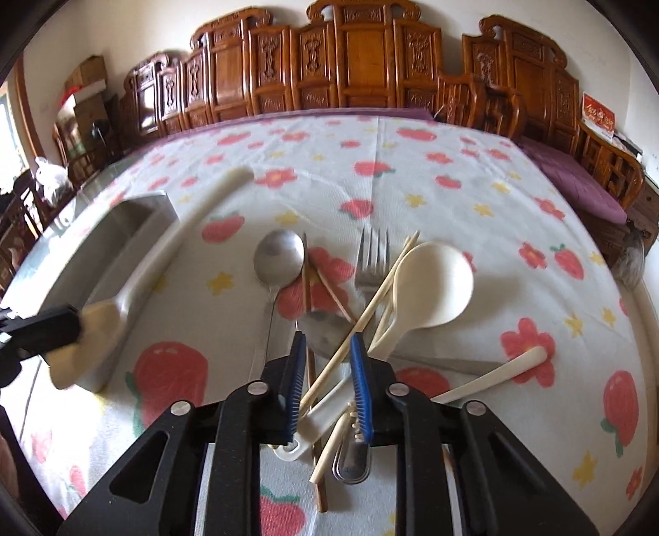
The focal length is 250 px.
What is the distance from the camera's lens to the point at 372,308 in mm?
167

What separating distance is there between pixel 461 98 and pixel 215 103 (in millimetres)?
1207

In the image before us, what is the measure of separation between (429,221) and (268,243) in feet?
0.50

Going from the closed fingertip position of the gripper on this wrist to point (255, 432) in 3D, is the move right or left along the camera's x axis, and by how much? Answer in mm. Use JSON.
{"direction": "left", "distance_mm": 23}

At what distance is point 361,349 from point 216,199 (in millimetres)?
96

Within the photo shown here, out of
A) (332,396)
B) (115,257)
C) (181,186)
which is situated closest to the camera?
(332,396)

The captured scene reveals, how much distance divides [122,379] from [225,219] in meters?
0.20

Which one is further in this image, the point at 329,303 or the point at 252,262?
the point at 252,262

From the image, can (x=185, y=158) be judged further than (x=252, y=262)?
Yes

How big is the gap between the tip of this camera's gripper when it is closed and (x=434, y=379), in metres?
0.07

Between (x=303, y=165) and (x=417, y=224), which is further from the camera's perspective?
(x=303, y=165)

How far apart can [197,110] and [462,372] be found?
162.2 cm

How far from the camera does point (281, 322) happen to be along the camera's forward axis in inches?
6.78

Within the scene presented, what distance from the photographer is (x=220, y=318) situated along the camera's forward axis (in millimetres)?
178

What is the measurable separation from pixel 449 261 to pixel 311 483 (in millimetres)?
163

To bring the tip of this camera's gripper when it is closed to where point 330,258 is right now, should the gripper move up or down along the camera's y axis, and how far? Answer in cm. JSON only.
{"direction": "up", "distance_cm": 5.3}

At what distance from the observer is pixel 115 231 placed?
0.24 meters

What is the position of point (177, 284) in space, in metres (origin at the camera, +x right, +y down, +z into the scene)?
(-0.138, 0.005, 0.204)

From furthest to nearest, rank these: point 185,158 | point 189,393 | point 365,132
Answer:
point 185,158
point 365,132
point 189,393

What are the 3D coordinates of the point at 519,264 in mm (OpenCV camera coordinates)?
(177, -13, 186)

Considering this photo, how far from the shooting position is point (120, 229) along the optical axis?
24.3 centimetres

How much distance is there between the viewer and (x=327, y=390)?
137mm

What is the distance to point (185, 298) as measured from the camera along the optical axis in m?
0.19

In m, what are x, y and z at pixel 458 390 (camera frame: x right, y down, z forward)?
(0.077, 0.067, 0.126)

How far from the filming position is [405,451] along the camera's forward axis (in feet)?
0.17

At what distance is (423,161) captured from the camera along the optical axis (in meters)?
0.32

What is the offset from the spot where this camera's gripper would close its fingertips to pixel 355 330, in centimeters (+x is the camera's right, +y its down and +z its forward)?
(1.6, -0.4, 2.7)
